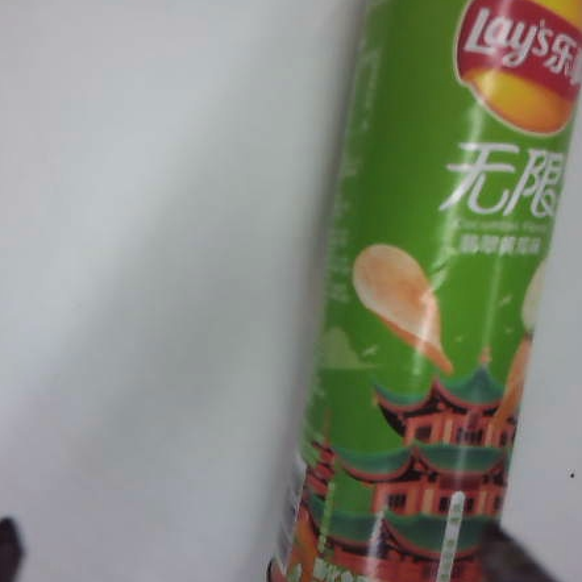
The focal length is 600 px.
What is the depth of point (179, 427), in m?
0.220
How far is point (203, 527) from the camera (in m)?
0.222
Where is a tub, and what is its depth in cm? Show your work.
Position in the image: (437, 314)
Endpoints: (326, 280), (535, 316)
Size in the image = sqrt((535 - 326)^2 + (316 - 280)^2) = 212 px
Actual size ≈ 5.6 cm
Depth = focal length * actual size / size in the image = 600 * 5.6 / 212 = 15.8 cm
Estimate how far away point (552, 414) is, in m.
0.221
